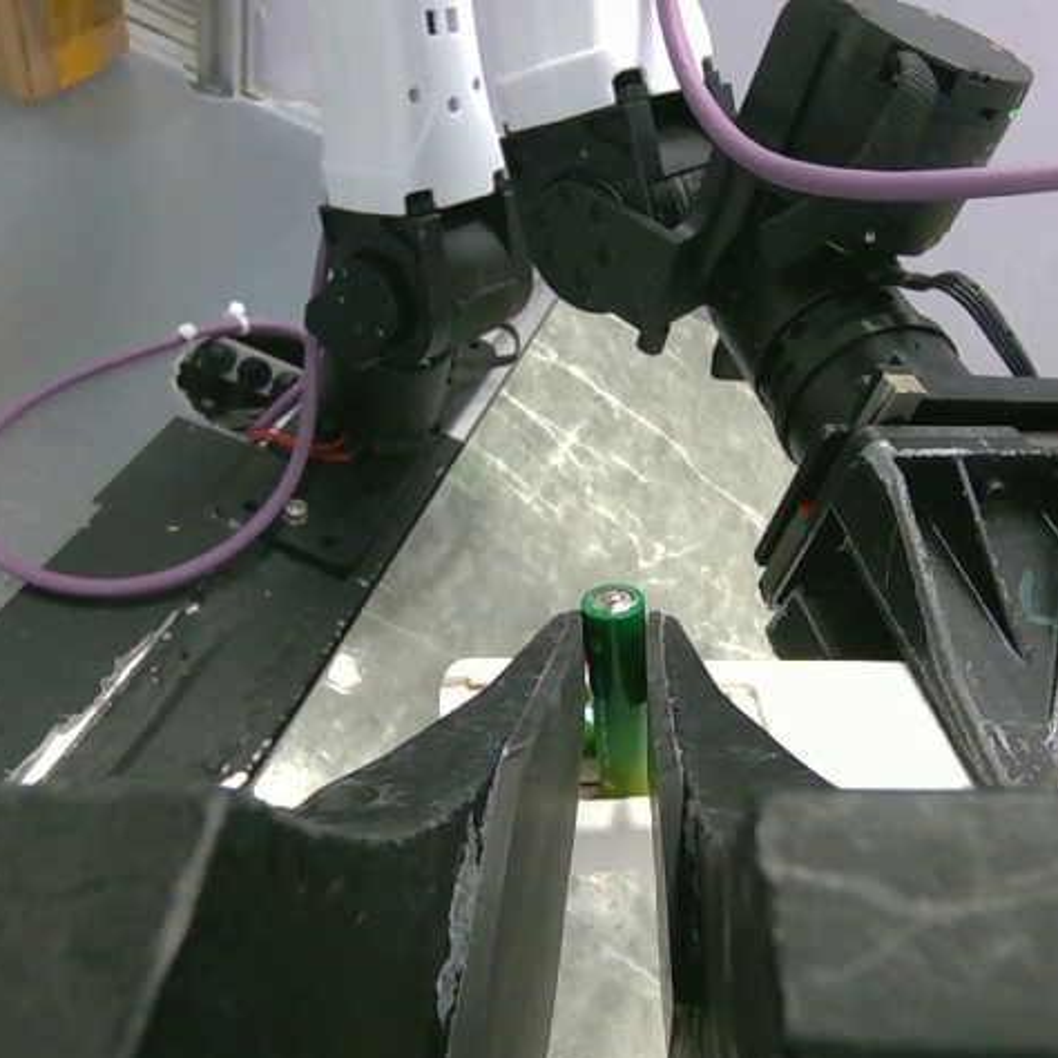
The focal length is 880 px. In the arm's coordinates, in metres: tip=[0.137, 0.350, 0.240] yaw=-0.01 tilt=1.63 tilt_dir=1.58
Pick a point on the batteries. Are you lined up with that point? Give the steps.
Batteries: pixel (619, 637)
Spot straight below the gripper: (614, 639)
Gap right in the picture ≈ -0.002 m
Gap up in the picture ≈ -0.005 m
Picture right, in the arm's axes = (cos(yaw), sin(yaw)) = (cos(-0.01), sin(-0.01)) = (1.000, -0.010)
Picture up, in the arm's axes = (-sin(yaw), cos(yaw)) = (0.010, 1.000)
Move = gap right · picture right + gap up · picture up = -0.002 · (1.000, -0.010) + (-0.005) · (0.010, 1.000) = (-0.002, -0.005) m
Goal = tip + move = (0.137, 0.350) + (-0.002, -0.005) = (0.135, 0.345) m
Distance to move = √((-0.002)² + (-0.005)²) = 0.005 m
Lined up (within 0.02 m)? 0.005 < 0.02, so yes
